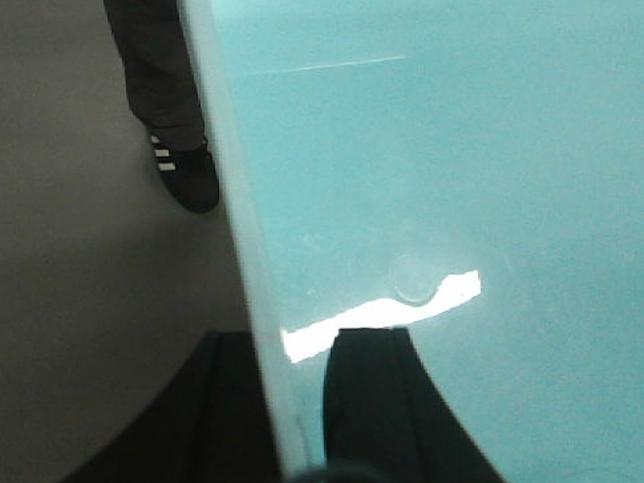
> Depth to point <145, 277>, please. Report lengths in cm. Roughly is fine.
126 cm
> What's the length of the vector from point <222, 88> to point <102, 332>? Report lengths in cm. Roughly is fine.
117 cm
> Which has the lower depth value, point <267, 400> or point <428, 150>?
Point <267, 400>
> Find how much deeper point <102, 332> is than point <222, 88> in this image. Report lengths in cm. Roughly is fine.
108 cm
> Which sits closer to the camera, point <278, 386> or point <595, 210>, in this frame?
Point <278, 386>
> What's the 3D distance point <595, 210> to point <278, 386>? Report lengths in cm. Roughly is fine.
15 cm
